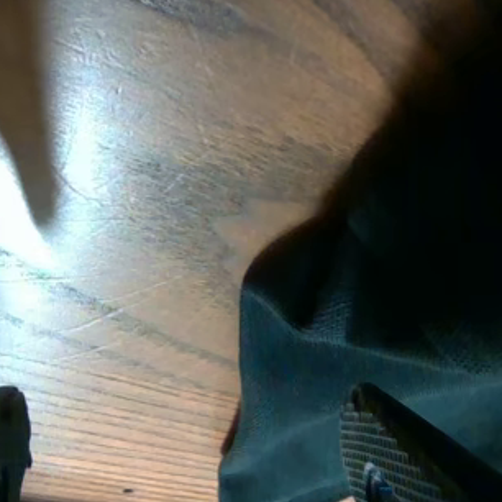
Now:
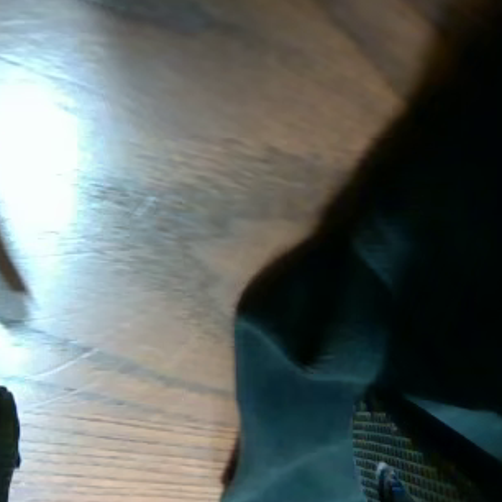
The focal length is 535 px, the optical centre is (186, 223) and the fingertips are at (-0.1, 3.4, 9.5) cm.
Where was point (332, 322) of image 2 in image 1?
[330, 296]
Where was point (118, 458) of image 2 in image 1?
[129, 419]
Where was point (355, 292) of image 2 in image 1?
[351, 271]
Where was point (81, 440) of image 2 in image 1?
[98, 398]
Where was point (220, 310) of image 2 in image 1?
[232, 282]
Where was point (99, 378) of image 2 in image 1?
[120, 337]
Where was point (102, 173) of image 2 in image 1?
[142, 149]
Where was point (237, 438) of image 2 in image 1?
[237, 409]
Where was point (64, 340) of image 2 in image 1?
[94, 299]
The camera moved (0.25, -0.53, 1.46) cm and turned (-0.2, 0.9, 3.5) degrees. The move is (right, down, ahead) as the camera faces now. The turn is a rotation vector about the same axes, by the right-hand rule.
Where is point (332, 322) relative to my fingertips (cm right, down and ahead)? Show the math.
Match in image 1: (330, 296)
Lens distortion: small
Without the rotation = (330, 296) rotated by (0.2, -0.9, -3.5) degrees = (325, 285)
Disparity in y = 285 - 322 = -37 px
Pixels from centre = 285 - 223 = 62 px
Depth = (focal length · move down - pixels from centre · move ahead) / disparity = (535 · (-0.53) - 62 · 1.46) / (-37) = (-283.55 - 90.52) / (-37) = -374.07 / (-37) = 10.1 cm
Right of the camera = (x - centre x) · depth / focal length = (332 - 186) · 10.1 / 535 = 2.8 cm
Down from the camera = (y - centre y) · depth / focal length = (322 - 223) · 10.1 / 535 = 1.9 cm
From the fingertips = (right, down, depth) - fingertips = (2.8, 1.9, 10.1) - (-0.1, 3.4, 9.5) = (2.9, -1.5, 0.6) cm
Would closing now pinch that exact spot? maybe
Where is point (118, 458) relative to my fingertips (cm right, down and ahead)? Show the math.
Match in image 1: (129, 419)
Lens distortion: small
Without the rotation = (129, 419) rotated by (0.2, -0.9, -3.5) degrees = (133, 421)
Disparity in y = 421 - 458 = -37 px
Pixels from centre = 421 - 223 = 198 px
Depth = (focal length · move down - pixels from centre · move ahead) / disparity = (535 · (-0.53) - 198 · 1.46) / (-37) = (-283.55 - 289.08) / (-37) = -572.63 / (-37) = 15.5 cm
Right of the camera = (x - centre x) · depth / focal length = (118 - 186) · 15.5 / 535 = -2.0 cm
Down from the camera = (y - centre y) · depth / focal length = (458 - 223) · 15.5 / 535 = 6.8 cm
From the fingertips = (right, down, depth) - fingertips = (-2.0, 6.8, 15.5) - (-0.1, 3.4, 9.5) = (-1.9, 3.4, 6.0) cm
Would closing now pinch that exact spot? no
